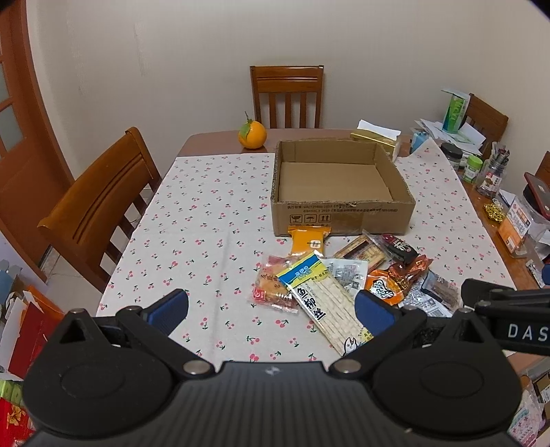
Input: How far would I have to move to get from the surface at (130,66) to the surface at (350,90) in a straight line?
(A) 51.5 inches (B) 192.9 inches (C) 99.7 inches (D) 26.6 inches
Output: A
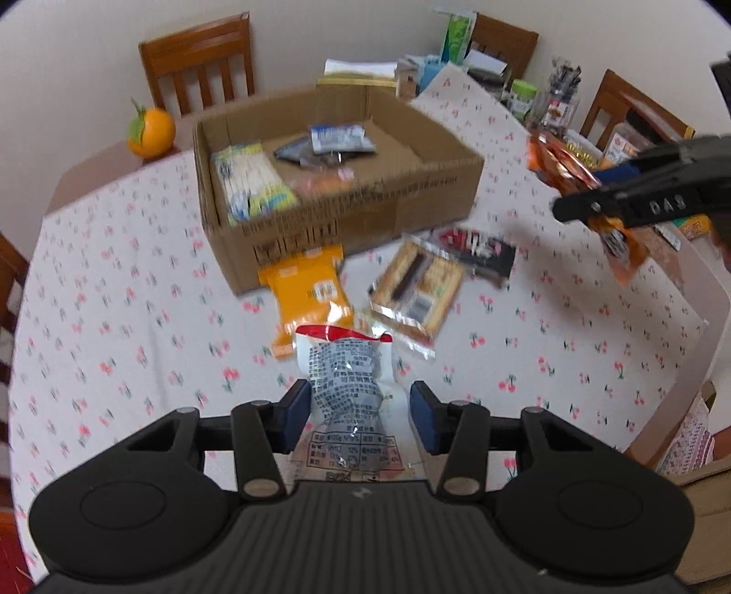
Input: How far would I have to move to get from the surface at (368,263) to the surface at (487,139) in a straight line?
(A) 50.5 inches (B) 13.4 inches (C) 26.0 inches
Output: B
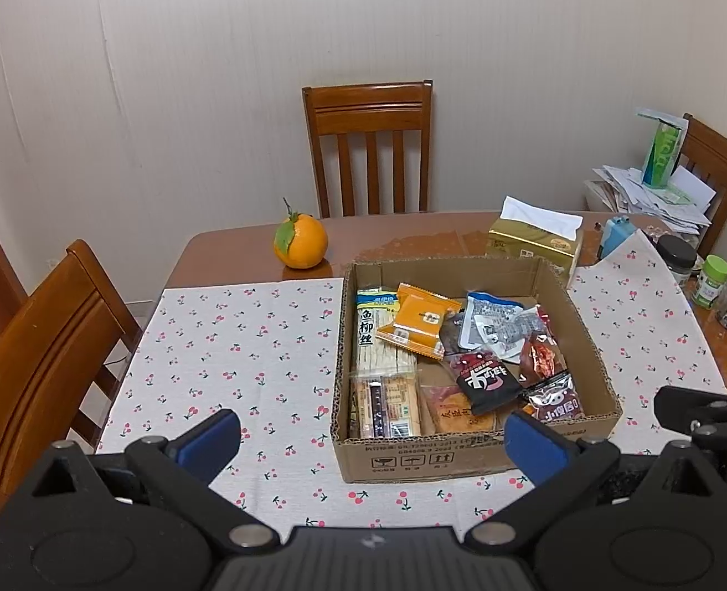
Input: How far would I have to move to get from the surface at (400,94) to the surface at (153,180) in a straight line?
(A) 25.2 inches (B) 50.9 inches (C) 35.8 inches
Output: C
